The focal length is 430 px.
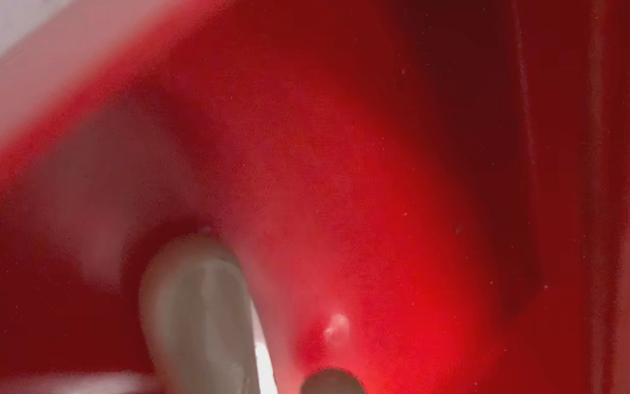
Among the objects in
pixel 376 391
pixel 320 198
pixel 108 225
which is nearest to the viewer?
pixel 108 225

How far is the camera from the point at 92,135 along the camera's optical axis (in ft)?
0.246

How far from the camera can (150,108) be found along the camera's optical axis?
0.080 metres

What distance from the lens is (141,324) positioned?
0.277ft

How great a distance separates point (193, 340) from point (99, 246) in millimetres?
25

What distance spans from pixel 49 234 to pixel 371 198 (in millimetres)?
75

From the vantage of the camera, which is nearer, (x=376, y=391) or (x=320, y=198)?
(x=320, y=198)

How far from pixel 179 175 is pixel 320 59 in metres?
0.037

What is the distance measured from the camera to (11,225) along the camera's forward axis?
0.070 metres

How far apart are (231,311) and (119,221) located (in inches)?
1.08

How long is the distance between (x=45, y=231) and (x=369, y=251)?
0.081 m

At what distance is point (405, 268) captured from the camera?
0.135 meters

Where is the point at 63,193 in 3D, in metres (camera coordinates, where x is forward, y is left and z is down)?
(0.074, 0.044, 0.000)

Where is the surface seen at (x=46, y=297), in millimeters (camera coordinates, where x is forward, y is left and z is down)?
(75, 49, 17)

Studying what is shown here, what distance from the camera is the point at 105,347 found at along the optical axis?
83mm

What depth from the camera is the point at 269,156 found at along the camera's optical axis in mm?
95

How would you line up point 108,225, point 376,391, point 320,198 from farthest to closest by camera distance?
point 376,391
point 320,198
point 108,225

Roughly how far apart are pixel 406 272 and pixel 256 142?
0.069 metres

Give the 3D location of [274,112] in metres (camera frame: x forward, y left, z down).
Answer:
(0.093, 0.008, -0.015)

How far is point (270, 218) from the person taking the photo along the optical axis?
0.327ft

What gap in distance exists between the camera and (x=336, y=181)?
107 mm
